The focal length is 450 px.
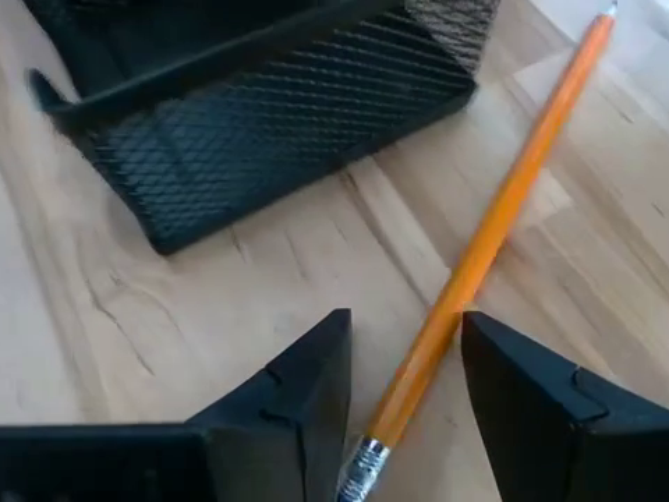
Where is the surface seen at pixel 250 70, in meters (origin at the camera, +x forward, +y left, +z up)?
(0.089, 0.016, 0.035)

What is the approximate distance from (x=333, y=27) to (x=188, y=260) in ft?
0.22

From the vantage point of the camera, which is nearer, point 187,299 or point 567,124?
point 187,299

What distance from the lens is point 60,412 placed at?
4.14 inches

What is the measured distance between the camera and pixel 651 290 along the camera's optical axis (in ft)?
0.37

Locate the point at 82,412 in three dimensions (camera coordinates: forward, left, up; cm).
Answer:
(10.5, 5.6, -3.6)

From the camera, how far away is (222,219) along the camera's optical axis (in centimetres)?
12.2

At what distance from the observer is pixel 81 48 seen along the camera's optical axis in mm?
151

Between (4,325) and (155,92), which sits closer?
(155,92)

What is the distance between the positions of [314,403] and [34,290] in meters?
0.09

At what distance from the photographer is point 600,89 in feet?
0.47

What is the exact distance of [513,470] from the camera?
75 mm

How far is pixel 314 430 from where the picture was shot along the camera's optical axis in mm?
65

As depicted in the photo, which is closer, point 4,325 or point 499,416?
point 499,416

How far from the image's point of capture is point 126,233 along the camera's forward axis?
124 millimetres

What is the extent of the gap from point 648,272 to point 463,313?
5.5 centimetres

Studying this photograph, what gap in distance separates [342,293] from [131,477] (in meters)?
0.08

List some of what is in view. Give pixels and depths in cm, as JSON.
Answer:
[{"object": "shaft", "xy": [439, 342], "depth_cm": 10.7}, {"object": "orange pencil", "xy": [502, 225], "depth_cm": 11.8}]
